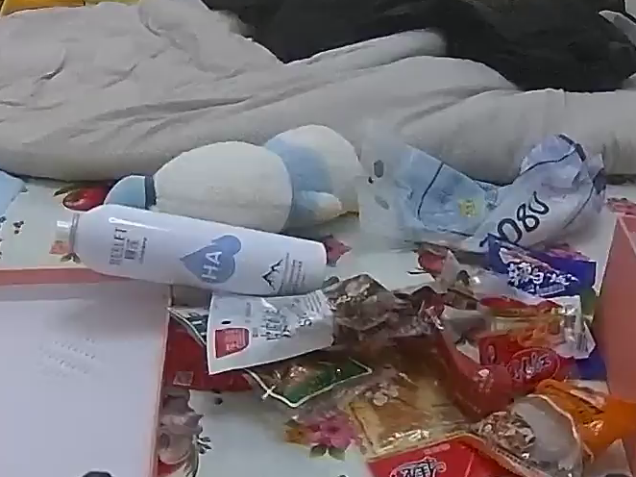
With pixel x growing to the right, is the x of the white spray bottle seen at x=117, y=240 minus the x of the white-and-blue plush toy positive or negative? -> negative
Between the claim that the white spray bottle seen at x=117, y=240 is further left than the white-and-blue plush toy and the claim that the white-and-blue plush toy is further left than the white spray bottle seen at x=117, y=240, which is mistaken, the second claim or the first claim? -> the second claim
